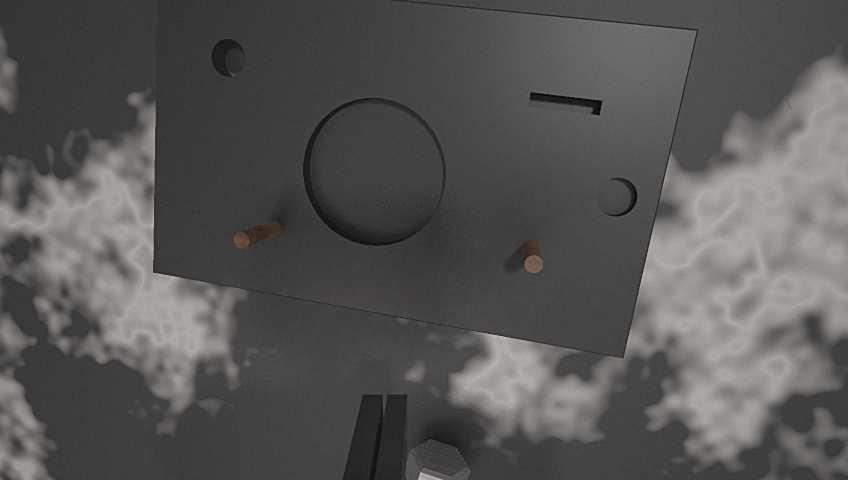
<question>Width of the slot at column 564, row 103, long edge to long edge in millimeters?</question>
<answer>Approximately 4 mm.</answer>
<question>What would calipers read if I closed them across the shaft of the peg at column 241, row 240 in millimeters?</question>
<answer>Approximately 5 mm.</answer>
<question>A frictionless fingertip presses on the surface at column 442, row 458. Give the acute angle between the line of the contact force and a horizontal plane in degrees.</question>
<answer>Approximately 0°.</answer>
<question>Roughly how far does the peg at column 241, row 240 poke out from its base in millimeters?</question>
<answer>Approximately 21 mm.</answer>
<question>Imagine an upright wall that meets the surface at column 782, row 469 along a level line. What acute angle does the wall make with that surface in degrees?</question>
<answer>Approximately 90°.</answer>
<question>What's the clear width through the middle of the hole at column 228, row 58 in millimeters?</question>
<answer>Approximately 12 mm.</answer>
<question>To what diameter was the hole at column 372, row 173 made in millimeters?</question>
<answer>Approximately 46 mm.</answer>
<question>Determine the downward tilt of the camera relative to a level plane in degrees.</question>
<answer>Approximately 75°.</answer>
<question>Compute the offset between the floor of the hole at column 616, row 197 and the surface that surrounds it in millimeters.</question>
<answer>Approximately 4 mm.</answer>
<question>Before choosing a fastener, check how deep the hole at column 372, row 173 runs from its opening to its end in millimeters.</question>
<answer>Approximately 6 mm.</answer>
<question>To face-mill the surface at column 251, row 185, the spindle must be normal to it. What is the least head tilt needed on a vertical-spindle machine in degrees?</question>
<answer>Approximately 0°.</answer>
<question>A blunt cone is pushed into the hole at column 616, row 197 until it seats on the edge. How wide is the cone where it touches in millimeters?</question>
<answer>Approximately 12 mm.</answer>
